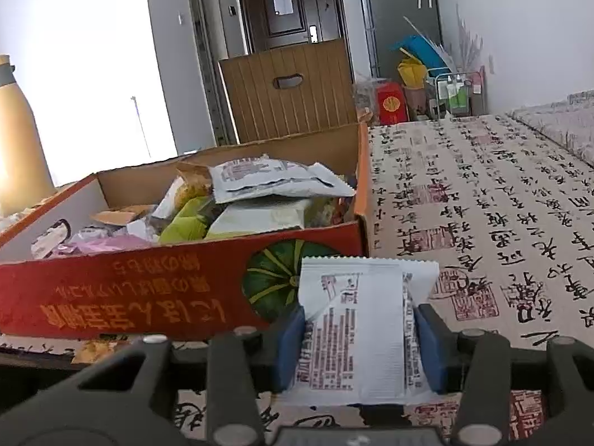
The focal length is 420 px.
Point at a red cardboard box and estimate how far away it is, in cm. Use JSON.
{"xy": [188, 289], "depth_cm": 21.6}
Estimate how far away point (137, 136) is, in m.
2.667
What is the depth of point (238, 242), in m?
0.201
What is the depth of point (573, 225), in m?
0.300
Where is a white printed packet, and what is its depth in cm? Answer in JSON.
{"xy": [247, 178], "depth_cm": 25.1}
